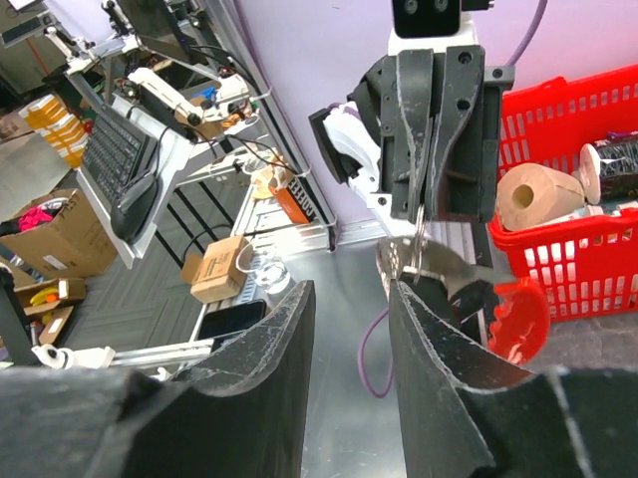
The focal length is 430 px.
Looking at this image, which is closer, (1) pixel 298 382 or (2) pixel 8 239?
(1) pixel 298 382

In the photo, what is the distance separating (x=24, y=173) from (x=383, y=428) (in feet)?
16.41

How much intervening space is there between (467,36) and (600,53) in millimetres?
521

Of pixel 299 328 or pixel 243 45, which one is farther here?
pixel 243 45

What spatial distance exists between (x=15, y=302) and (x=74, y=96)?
4.39m

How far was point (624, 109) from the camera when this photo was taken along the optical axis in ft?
2.07

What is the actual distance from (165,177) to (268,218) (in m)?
0.51

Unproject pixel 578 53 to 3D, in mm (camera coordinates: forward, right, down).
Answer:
(624, 399, -287)

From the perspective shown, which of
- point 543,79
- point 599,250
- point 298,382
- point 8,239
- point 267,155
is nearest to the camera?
point 298,382

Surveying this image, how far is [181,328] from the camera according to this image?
7.045ft

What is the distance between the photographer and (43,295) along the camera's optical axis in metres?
2.63

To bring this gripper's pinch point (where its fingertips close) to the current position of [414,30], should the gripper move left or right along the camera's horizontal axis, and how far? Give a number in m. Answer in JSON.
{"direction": "right", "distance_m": 0.048}

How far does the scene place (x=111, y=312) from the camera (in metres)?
2.50

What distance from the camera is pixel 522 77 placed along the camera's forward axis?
2.179 feet

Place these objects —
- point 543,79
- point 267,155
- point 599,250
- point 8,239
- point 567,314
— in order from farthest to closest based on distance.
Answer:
1. point 8,239
2. point 267,155
3. point 543,79
4. point 567,314
5. point 599,250

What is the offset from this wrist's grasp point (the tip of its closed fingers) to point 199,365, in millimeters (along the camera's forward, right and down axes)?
(-67, -33, 6)

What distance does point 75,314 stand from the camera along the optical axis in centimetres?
262.4

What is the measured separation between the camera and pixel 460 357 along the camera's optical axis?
8.1cm

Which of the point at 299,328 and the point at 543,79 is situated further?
the point at 543,79

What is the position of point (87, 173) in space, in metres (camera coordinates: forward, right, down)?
(0.839, -0.430, -0.122)

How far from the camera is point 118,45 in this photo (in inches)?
149.06

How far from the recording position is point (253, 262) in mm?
1003

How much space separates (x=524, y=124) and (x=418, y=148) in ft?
1.88

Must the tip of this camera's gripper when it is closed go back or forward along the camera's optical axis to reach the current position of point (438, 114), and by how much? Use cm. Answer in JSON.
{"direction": "forward", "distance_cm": 7.5}

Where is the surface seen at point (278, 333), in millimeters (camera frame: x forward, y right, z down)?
(98, -9, 21)

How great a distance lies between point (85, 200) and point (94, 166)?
2.29 m

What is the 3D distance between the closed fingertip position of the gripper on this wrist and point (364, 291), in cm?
68.1
